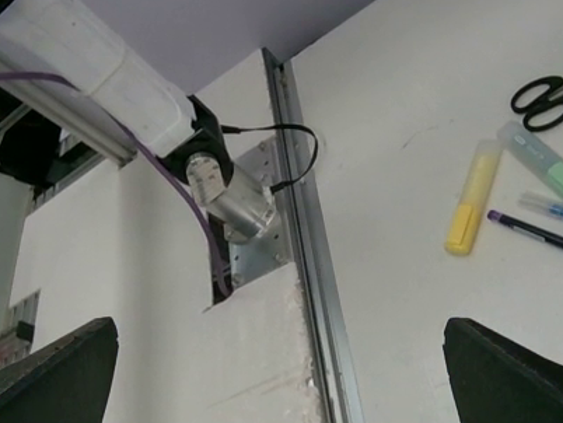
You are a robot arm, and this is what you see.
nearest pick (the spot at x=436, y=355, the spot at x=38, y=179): The spot at x=436, y=355.
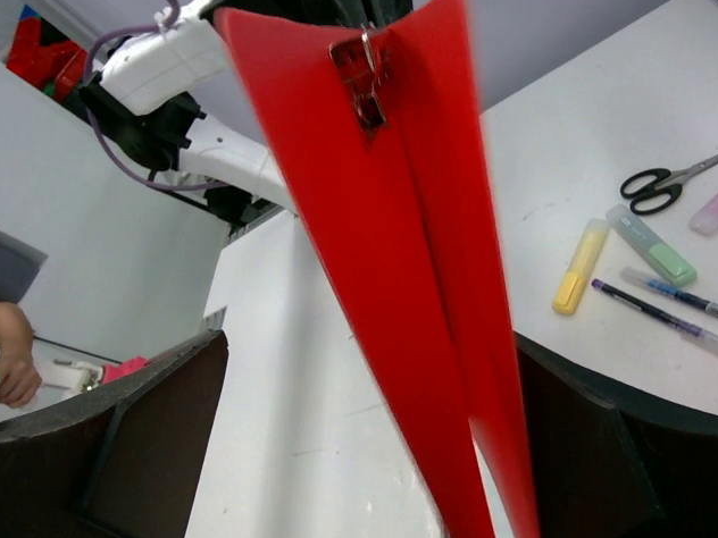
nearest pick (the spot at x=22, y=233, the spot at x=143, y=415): The spot at x=143, y=415.
